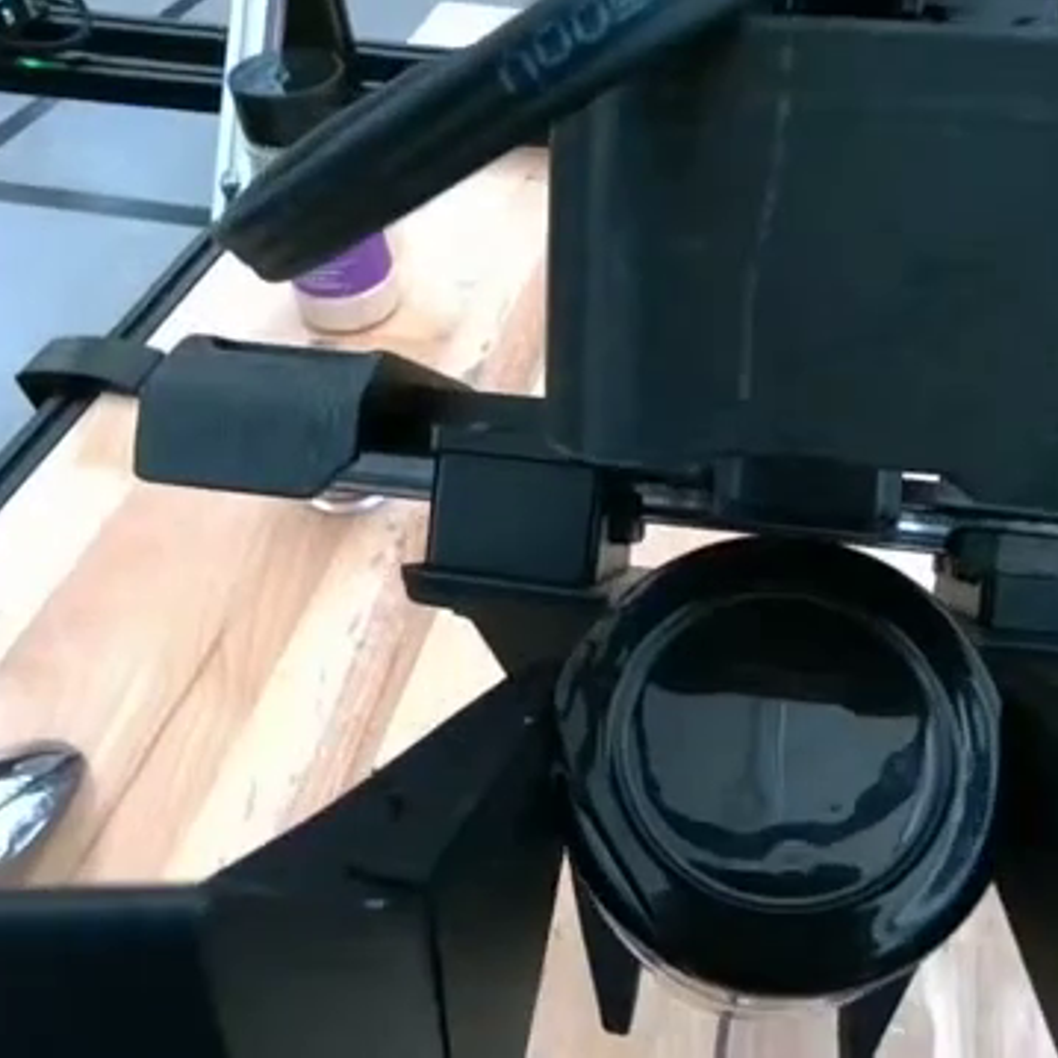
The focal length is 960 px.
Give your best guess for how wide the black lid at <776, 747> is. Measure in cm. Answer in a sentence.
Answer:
The black lid at <776, 747> has a width of 4.0 centimetres.
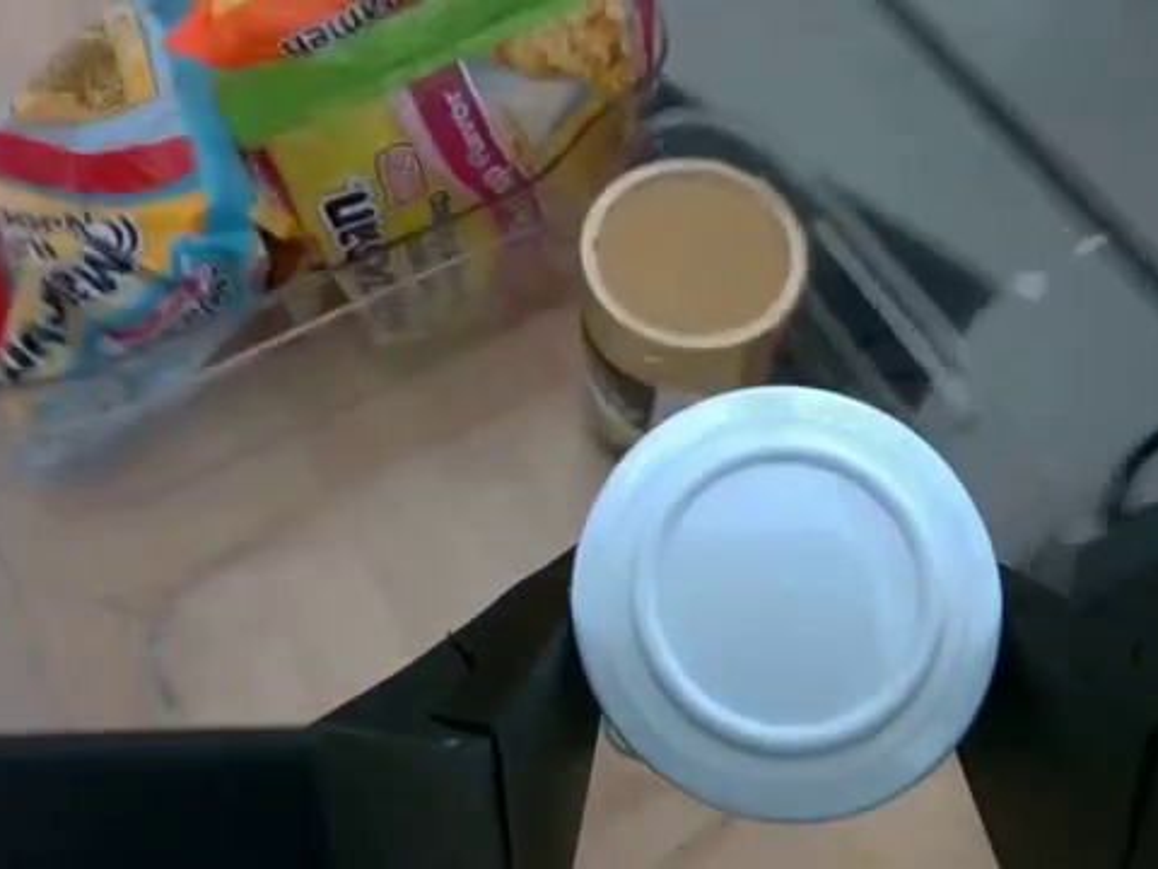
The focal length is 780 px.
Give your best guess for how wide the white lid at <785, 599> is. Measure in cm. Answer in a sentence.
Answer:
The white lid at <785, 599> has a width of 4.6 centimetres.
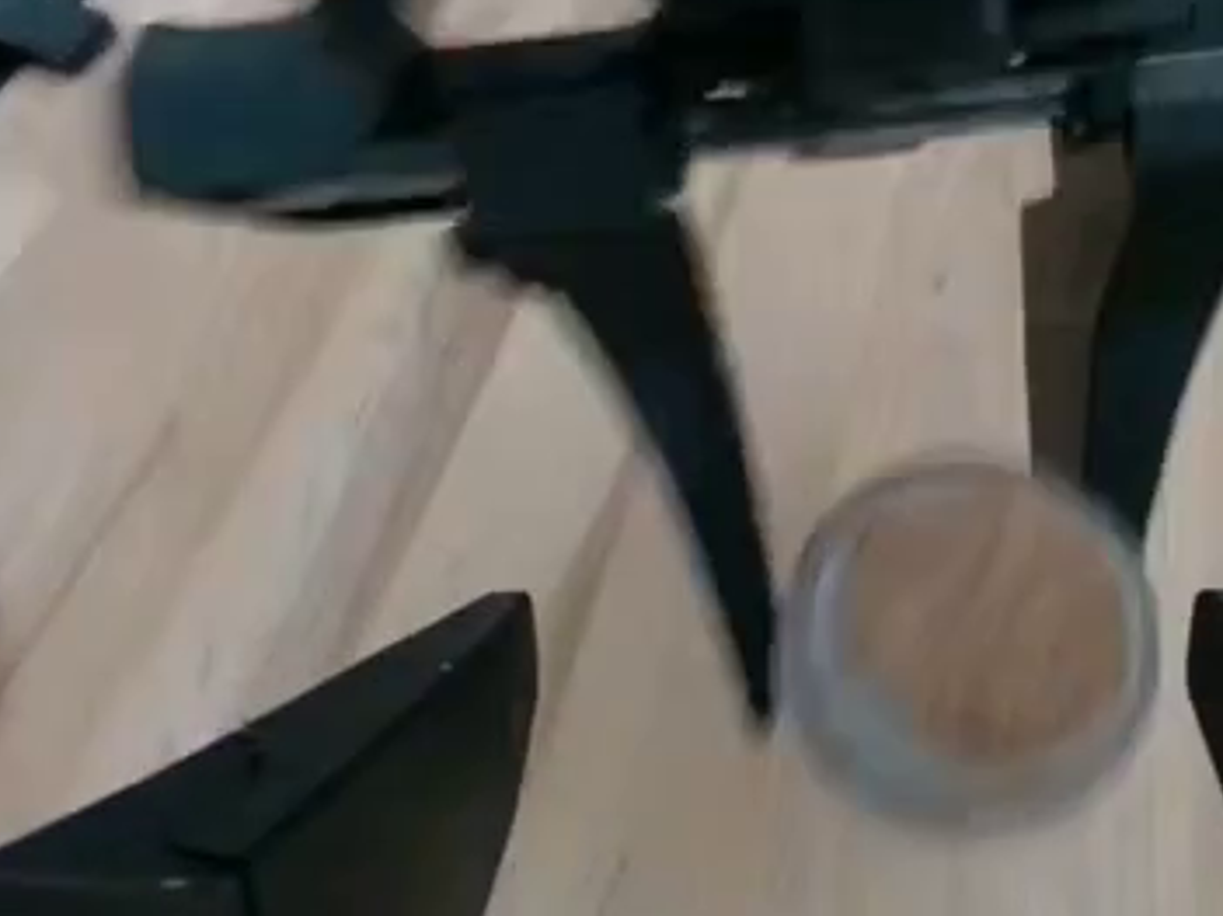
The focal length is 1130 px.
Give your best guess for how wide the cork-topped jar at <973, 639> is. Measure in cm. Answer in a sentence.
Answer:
The cork-topped jar at <973, 639> has a width of 3.9 centimetres.
